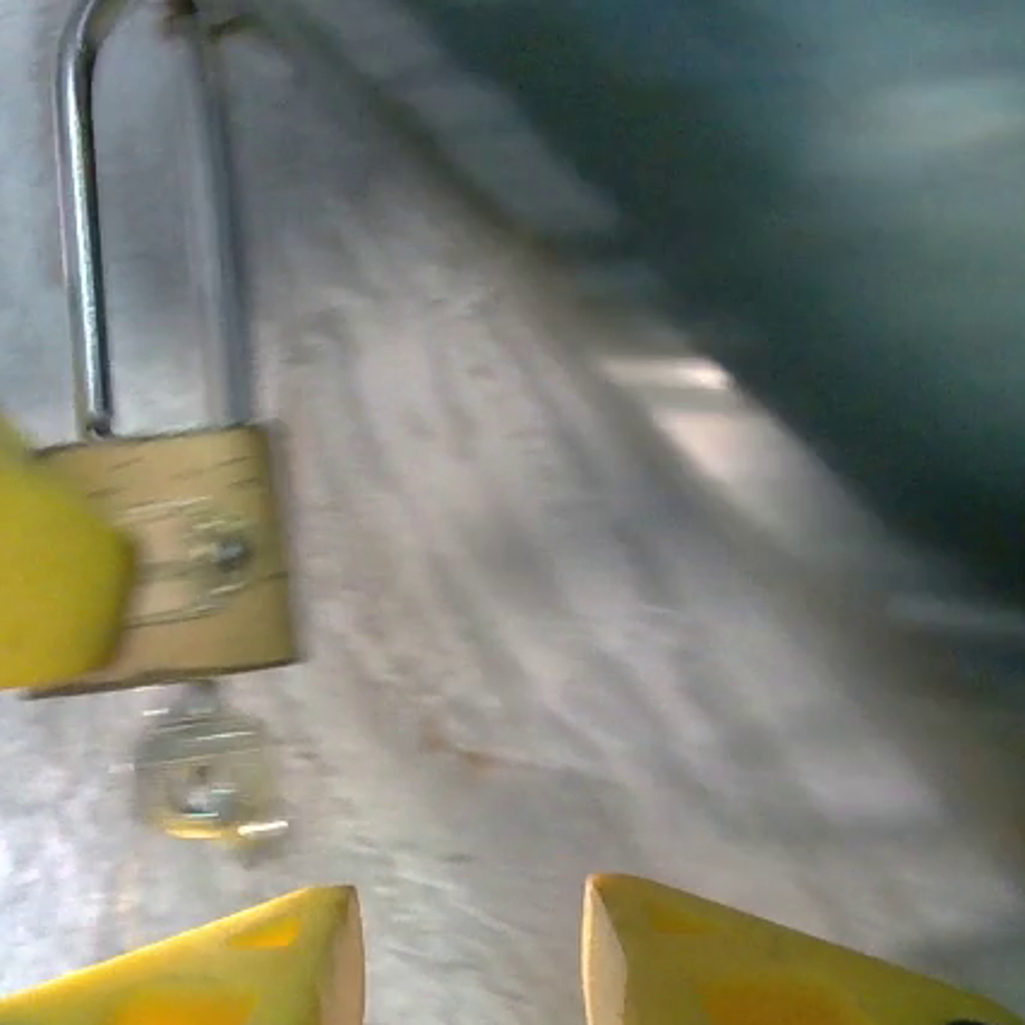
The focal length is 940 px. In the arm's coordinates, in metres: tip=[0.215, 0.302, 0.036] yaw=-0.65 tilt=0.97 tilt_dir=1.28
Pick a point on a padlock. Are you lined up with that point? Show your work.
Padlock: pixel (190, 498)
Where the gripper would land, going straight down: (544, 937)
Error right in the picture: about -0.017 m
Error up in the picture: about 0.039 m
Picture right, in the arm's axes = (cos(yaw), sin(yaw)) = (cos(-0.65), sin(-0.65)) = (0.796, -0.605)
Picture up, in the arm's axes = (-sin(yaw), cos(yaw)) = (0.605, 0.796)
Move = error right * picture right + error up * picture up = -0.017 * (0.796, -0.605) + 0.039 * (0.605, 0.796) = (0.010, 0.041) m
New position = tip + move = (0.215, 0.302) + (0.010, 0.041) = (0.225, 0.343) m
Length of the move = sqrt(0.010^2 + 0.041^2) = 0.042 m
Lined up (within 0.02 m)? 0.042 >= 0.02, so no
